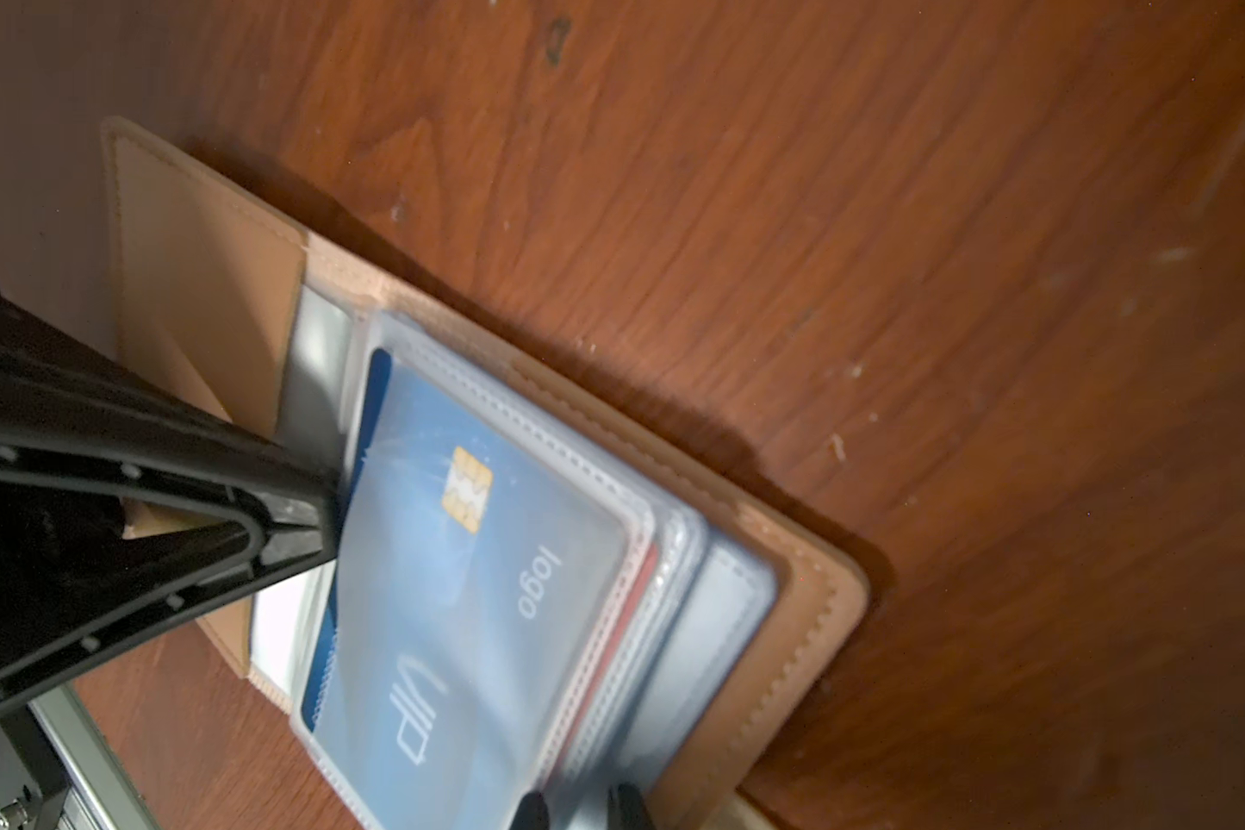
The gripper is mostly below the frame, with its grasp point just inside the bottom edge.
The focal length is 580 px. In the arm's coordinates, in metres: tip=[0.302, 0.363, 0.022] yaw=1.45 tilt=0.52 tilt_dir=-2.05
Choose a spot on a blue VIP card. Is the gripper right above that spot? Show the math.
Blue VIP card: pixel (482, 552)
Going straight down, the gripper lands at: (584, 806)
Gap right in the image ≈ -0.021 m
Gap up in the image ≈ 0.038 m
Image right, in the arm's axes = (cos(yaw), sin(yaw)) = (cos(1.45), sin(1.45)) = (0.121, 0.993)
Image up, in the arm's axes = (-sin(yaw), cos(yaw)) = (-0.993, 0.121)
Move = gap right × image right + gap up × image up = -0.021 × (0.121, 0.993) + 0.038 × (-0.993, 0.121) = (-0.040, -0.016) m
New position = tip + move = (0.302, 0.363) + (-0.040, -0.016) = (0.262, 0.347) m
Distance to move = √((-0.040)² + (-0.016)²) = 0.043 m
Lined up (within 0.02 m)? 0.043 ≥ 0.02, so no
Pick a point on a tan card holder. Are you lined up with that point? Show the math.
Tan card holder: pixel (211, 257)
Going straight down, the gripper lands at: (584, 806)
Gap right in the image ≈ -0.090 m
Gap up in the image ≈ 0.084 m
Image right, in the arm's axes = (cos(yaw), sin(yaw)) = (cos(1.45), sin(1.45)) = (0.121, 0.993)
Image up, in the arm's axes = (-sin(yaw), cos(yaw)) = (-0.993, 0.121)
Move = gap right × image right + gap up × image up = -0.090 × (0.121, 0.993) + 0.084 × (-0.993, 0.121) = (-0.094, -0.079) m
New position = tip + move = (0.302, 0.363) + (-0.094, -0.079) = (0.208, 0.284) m
Distance to move = √((-0.094)² + (-0.079)²) = 0.123 m
Lined up (within 0.02 m)? 0.123 ≥ 0.02, so no
